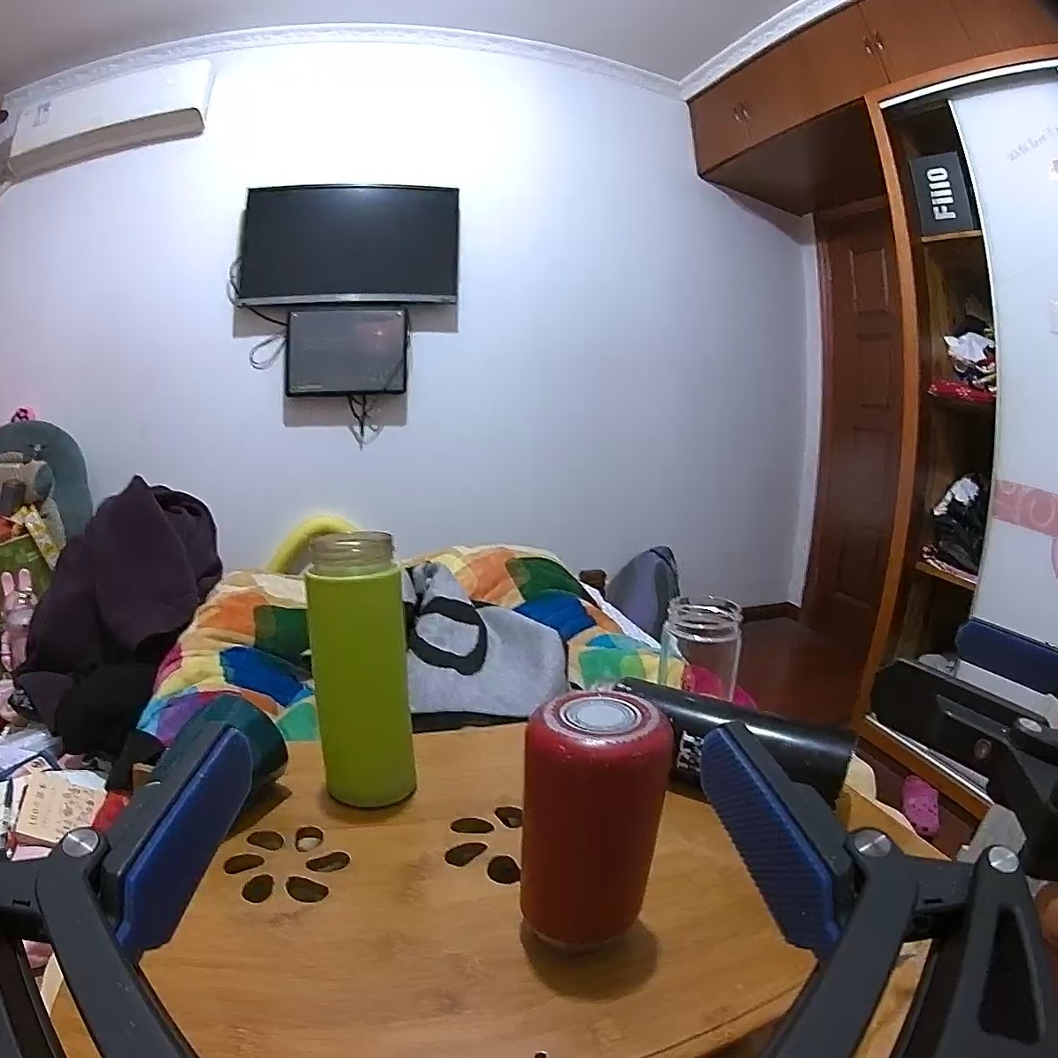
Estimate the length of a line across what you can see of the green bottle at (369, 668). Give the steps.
Physical size ≈ 6.1 cm
Endpoints: (312, 673), (406, 666)
Size in pixels = √((406 - 312)² + (673 - 666)²) = 94 px
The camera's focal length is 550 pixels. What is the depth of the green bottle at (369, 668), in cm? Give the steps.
Distance = focal length × physical size / size in pixels = 550 × 6.1 / 94 = 35.7 cm
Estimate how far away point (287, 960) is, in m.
0.205
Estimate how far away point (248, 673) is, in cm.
75.2
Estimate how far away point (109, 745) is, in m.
0.643
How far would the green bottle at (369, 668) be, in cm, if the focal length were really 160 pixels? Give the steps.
Distance = focal length × physical size / size in pixels = 160 × 6.1 / 94 = 10.4 cm
